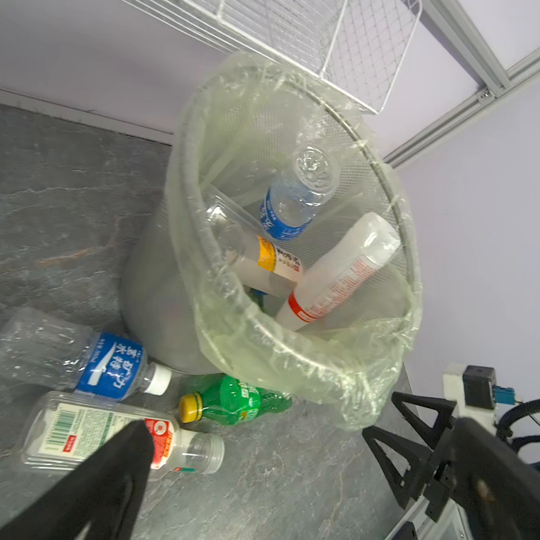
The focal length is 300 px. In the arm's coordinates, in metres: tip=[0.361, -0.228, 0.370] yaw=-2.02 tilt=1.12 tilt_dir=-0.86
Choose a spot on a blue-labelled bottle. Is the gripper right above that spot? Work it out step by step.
Blue-labelled bottle: pixel (78, 355)
Where the gripper would land: (87, 443)
Error right in the image ~ -0.037 m
Error up in the image ~ 0.071 m
Image right, in the arm's axes = (cos(yaw), sin(yaw)) = (cos(-2.02), sin(-2.02)) = (-0.434, -0.901)
Image up, in the arm's axes = (-sin(yaw), cos(yaw)) = (0.901, -0.434)
Move = error right * image right + error up * image up = -0.037 * (-0.434, -0.901) + 0.071 * (0.901, -0.434) = (0.080, 0.003) m
Goal = tip + move = (0.361, -0.228) + (0.080, 0.003) = (0.441, -0.225) m
Length of the move = sqrt(0.080**2 + 0.003**2) = 0.080 m
Lined up (within 0.02 m)? 0.080 >= 0.02, so no
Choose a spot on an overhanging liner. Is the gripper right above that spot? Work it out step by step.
Overhanging liner: pixel (279, 355)
Where the gripper would land: (87, 443)
Error right in the image ~ 0.045 m
Error up in the image ~ 0.043 m
Image right, in the arm's axes = (cos(yaw), sin(yaw)) = (cos(-2.02), sin(-2.02)) = (-0.434, -0.901)
Image up, in the arm's axes = (-sin(yaw), cos(yaw)) = (0.901, -0.434)
Move = error right * image right + error up * image up = 0.045 * (-0.434, -0.901) + 0.043 * (0.901, -0.434) = (0.019, -0.059) m
Goal = tip + move = (0.361, -0.228) + (0.019, -0.059) = (0.380, -0.287) m
Length of the move = sqrt(0.019**2 + (-0.059)**2) = 0.062 m
Lined up (within 0.02 m)? 0.062 >= 0.02, so no
